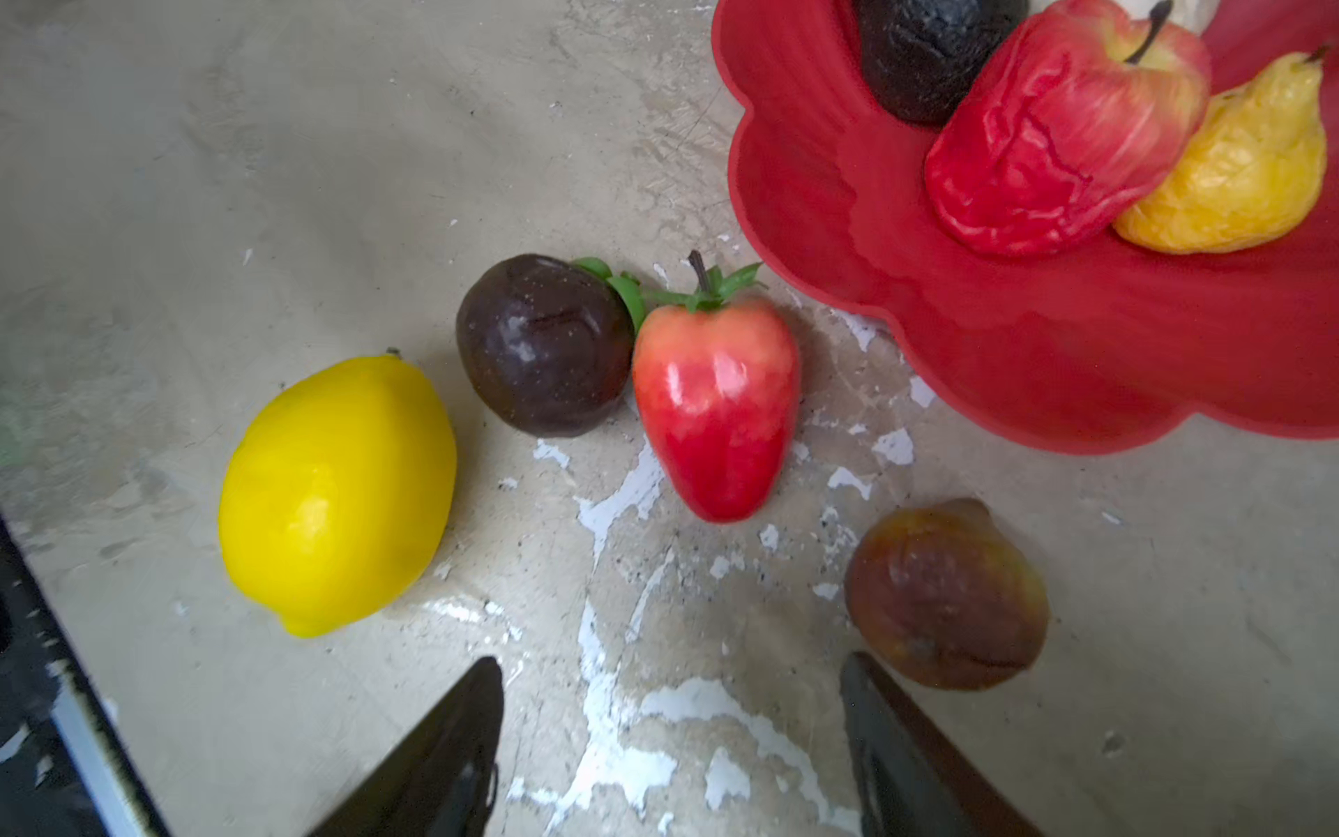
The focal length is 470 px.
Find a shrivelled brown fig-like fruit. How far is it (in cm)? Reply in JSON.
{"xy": [946, 591], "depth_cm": 13.1}
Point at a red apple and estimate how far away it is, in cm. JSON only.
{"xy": [1071, 126], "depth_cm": 14.5}
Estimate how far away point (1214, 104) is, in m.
0.160
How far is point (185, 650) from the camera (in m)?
0.186
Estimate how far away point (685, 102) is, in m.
0.235
